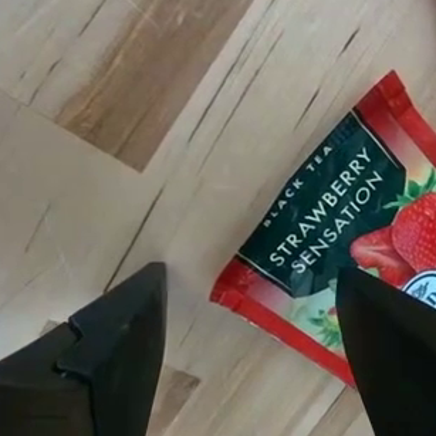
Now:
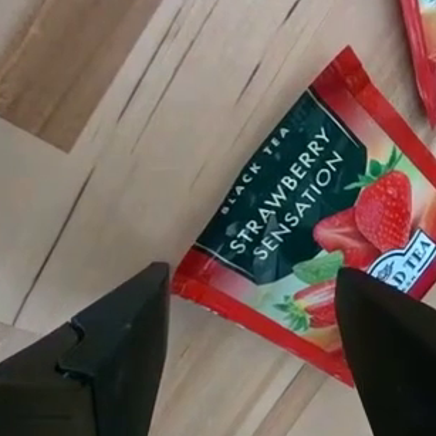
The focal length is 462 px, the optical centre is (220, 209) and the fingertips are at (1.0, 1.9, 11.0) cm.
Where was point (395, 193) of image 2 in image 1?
[432, 215]
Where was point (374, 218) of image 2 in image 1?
[410, 237]
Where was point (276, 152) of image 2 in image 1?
[318, 169]
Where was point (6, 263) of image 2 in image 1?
[79, 273]
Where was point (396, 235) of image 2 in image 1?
[432, 255]
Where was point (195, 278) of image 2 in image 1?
[234, 288]
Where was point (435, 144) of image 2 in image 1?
out of view
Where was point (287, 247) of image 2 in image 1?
[324, 262]
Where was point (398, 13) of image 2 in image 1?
out of view
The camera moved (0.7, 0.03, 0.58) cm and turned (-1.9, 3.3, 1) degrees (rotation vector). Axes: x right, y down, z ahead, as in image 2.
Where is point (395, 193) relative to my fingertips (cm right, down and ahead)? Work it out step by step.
Same point in image 1: (432, 215)
Lens distortion: small
With the camera's turn undone = (432, 215) rotated by (1.9, -3.3, -1) degrees = (401, 196)
Parallax in x = 401 − 395 = 6 px, too small to triangulate
Depth by eye ≈ 11.4 cm
Right of the camera = (x − centre x) × depth ÷ focal length = (395 − 220) × 11.4 ÷ 462 = 4.3 cm
Down from the camera = (y − centre y) × depth ÷ focal length = (193 − 209) × 11.4 ÷ 462 = -0.4 cm
From the fingertips = (right, down, depth) − fingertips = (4.3, -0.4, 11.4) − (1.0, 1.9, 11.0) = (3.3, -2.3, 0.4) cm
Between the fingers? no
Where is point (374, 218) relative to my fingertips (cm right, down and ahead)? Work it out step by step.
Same point in image 1: (410, 237)
Lens distortion: small
With the camera's turn undone = (410, 237) rotated by (1.9, -3.3, -1) degrees = (380, 218)
Parallax in x = 380 − 374 = 6 px, too small to triangulate
Depth by eye ≈ 11.4 cm
Right of the camera = (x − centre x) × depth ÷ focal length = (374 − 220) × 11.4 ÷ 462 = 3.8 cm
Down from the camera = (y − centre y) × depth ÷ focal length = (218 − 209) × 11.4 ÷ 462 = 0.2 cm
From the fingertips = (right, down, depth) − fingertips = (3.8, 0.2, 11.4) − (1.0, 1.9, 11.0) = (2.8, -1.7, 0.4) cm
Between the fingers? maybe
